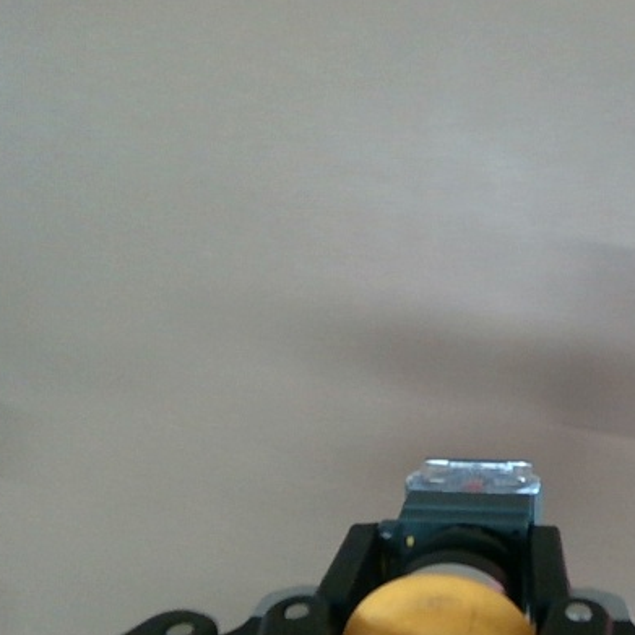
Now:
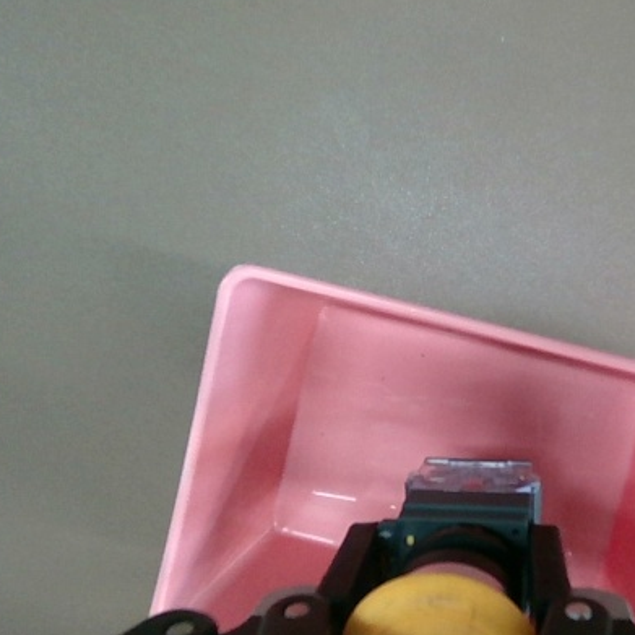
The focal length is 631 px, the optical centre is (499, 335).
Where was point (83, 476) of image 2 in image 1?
[557, 386]
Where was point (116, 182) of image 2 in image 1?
[577, 198]
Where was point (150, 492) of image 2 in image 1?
[600, 394]
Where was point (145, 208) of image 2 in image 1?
[595, 214]
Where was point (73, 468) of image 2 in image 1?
[551, 381]
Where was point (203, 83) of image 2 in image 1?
[631, 132]
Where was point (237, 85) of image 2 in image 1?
out of view
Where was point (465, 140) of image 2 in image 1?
out of view
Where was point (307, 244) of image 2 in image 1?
out of view
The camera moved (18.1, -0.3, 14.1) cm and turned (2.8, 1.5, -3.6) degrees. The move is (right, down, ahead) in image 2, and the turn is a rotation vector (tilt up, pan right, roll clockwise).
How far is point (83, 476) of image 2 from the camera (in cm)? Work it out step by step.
Same point in image 1: (557, 386)
Lens distortion: small
With the camera's turn undone = (557, 386) rotated by (-2.8, -1.5, 3.6) degrees = (536, 420)
Disparity in x = 536 - 83 = 453 px
Pixels from centre = 536 - 499 = 37 px
Depth = (focal length · move right - pixels from centre · move ahead) / disparity = (631 · 18.1 - 37 · 14.1) / 453 = (11421.1 - 521.7) / 453 = 10899.4 / 453 = 24.1 cm
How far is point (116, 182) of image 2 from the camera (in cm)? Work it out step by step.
Same point in image 1: (577, 198)
Lens distortion: small
With the camera's turn undone = (577, 198) rotated by (-2.8, -1.5, 3.6) degrees = (567, 235)
Disparity in x = 567 - 116 = 451 px
Pixels from centre = 567 - 499 = 68 px
Depth = (focal length · move right - pixels from centre · move ahead) / disparity = (631 · 18.1 - 68 · 14.1) / 451 = (11421.1 - 958.8) / 451 = 10462.3 / 451 = 23.2 cm
